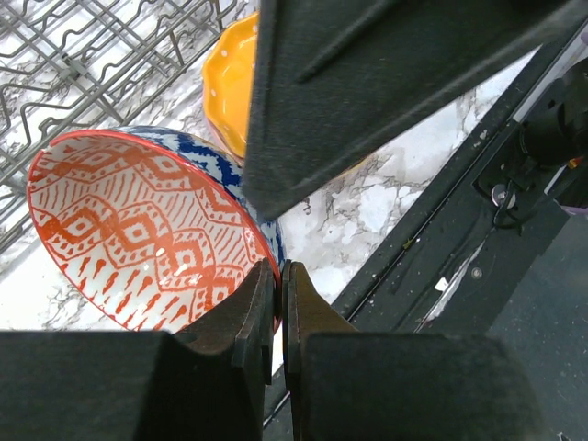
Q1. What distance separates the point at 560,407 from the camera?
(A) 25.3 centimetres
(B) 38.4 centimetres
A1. B

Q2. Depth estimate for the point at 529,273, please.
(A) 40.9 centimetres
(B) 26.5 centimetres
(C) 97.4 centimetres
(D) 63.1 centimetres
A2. A

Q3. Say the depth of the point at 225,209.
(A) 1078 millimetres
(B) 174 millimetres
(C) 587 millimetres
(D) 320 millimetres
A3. B

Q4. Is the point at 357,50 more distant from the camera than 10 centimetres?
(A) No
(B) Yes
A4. A

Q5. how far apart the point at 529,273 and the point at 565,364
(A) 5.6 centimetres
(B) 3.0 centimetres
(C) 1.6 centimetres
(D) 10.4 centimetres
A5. D

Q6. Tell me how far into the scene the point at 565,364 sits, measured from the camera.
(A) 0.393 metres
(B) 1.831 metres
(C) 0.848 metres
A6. A

